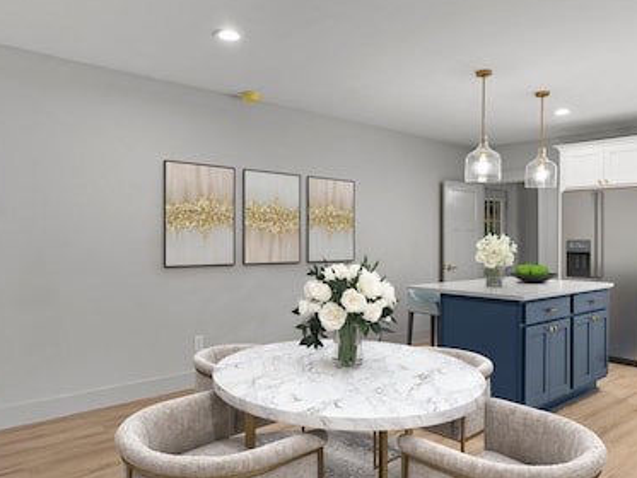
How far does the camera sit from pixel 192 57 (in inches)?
145

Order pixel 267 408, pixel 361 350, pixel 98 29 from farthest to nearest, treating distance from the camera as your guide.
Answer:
pixel 98 29 → pixel 361 350 → pixel 267 408

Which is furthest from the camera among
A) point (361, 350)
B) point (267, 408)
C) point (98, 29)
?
point (98, 29)

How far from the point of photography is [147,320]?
4162mm

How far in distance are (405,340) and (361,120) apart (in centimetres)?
250

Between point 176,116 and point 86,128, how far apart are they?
0.75m

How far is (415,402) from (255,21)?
2.31 m

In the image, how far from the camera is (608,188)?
554 centimetres

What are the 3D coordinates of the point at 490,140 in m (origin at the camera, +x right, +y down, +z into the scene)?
(2.15, -1.23, 6.83)

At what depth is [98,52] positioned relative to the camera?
3578 millimetres

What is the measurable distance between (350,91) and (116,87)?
1.87 m

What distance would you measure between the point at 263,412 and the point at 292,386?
0.79 ft

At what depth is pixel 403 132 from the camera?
6.24 meters

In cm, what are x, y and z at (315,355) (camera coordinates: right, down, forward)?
(-2, 53, 242)

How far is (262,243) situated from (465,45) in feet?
7.87

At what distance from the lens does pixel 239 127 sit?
473cm

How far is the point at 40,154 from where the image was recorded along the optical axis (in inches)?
142

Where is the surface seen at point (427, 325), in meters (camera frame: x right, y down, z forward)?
(1.29, 1.03, 6.45)

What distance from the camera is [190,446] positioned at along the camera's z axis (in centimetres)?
214

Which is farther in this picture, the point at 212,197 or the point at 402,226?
the point at 402,226

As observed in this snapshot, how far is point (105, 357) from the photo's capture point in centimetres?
393

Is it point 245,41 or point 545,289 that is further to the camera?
point 545,289

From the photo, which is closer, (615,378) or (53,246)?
(53,246)
